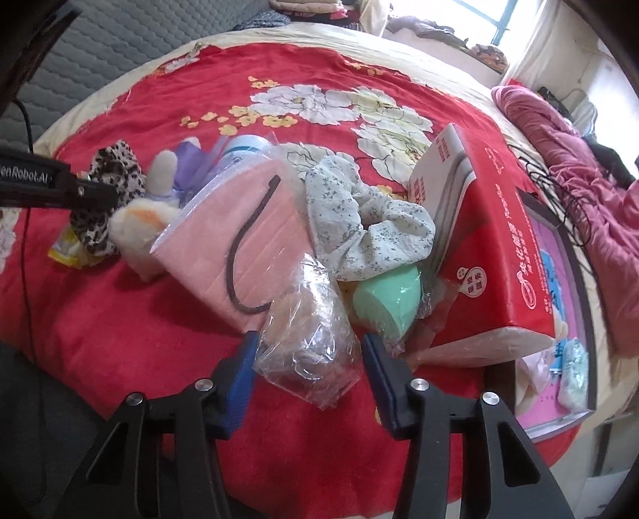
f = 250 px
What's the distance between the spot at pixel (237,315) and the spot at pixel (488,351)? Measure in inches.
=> 5.5 inches
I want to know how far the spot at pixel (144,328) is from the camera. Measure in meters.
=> 0.122 meters
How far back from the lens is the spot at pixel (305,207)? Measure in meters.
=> 0.150 meters
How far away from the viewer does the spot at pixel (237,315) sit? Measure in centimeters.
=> 12.2 centimeters
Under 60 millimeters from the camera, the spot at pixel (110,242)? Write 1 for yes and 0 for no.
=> 0
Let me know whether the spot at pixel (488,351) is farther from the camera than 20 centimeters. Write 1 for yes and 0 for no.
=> 0
